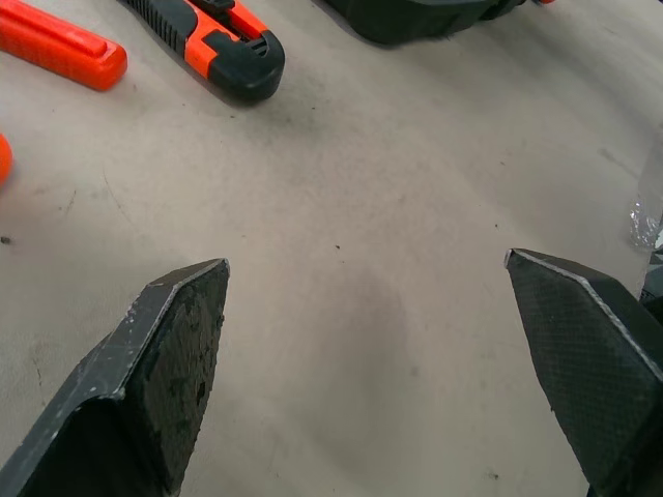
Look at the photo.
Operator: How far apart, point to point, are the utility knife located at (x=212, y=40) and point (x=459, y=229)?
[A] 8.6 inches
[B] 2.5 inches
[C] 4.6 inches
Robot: [C] 4.6 inches
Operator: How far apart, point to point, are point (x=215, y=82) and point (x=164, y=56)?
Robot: 0.8 inches
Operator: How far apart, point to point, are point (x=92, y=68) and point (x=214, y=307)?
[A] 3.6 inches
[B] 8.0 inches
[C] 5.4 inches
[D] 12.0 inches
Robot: [A] 3.6 inches
